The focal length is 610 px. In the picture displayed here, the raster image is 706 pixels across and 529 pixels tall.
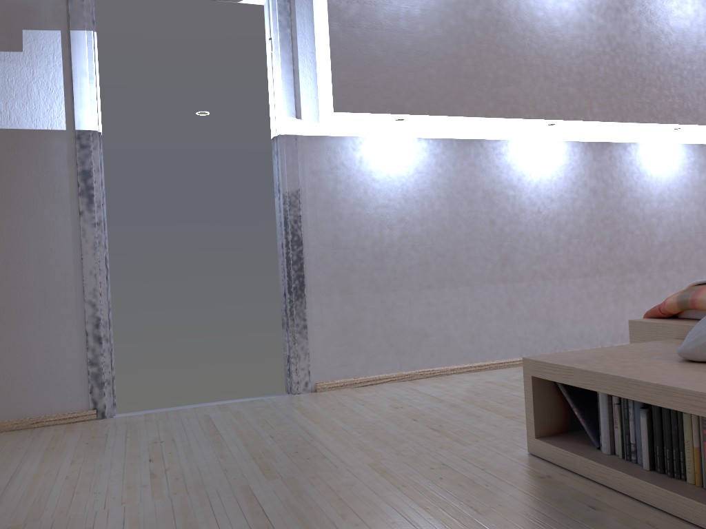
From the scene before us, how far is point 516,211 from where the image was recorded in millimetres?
3541

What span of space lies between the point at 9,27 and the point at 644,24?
3382 mm

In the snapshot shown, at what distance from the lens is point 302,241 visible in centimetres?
309

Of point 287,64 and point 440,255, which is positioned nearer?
point 287,64

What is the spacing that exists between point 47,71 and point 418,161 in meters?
1.85

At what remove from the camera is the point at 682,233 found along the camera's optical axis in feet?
13.0

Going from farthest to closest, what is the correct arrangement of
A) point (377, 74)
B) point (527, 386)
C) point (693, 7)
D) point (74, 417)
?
point (693, 7) → point (377, 74) → point (74, 417) → point (527, 386)

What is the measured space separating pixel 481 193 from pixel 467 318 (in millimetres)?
714

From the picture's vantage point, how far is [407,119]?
10.4ft

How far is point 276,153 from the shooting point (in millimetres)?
3098

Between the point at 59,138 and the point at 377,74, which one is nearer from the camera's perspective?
the point at 59,138

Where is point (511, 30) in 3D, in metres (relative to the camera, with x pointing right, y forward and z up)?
(0.86, 3.30, 1.26)

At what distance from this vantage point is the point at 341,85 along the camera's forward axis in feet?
9.70

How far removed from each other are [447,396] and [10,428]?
1917 mm

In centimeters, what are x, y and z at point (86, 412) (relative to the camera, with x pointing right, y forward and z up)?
(-119, 272, -66)

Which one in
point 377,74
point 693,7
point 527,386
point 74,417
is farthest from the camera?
point 693,7

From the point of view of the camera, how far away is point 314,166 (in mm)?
3132

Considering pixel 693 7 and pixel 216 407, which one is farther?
pixel 693 7

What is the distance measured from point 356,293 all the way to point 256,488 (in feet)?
5.05

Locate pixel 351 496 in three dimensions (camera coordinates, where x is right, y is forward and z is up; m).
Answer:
(0.00, 1.66, -0.63)

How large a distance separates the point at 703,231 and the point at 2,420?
4167 mm

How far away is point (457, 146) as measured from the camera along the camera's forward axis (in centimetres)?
342

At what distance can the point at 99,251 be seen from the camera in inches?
109
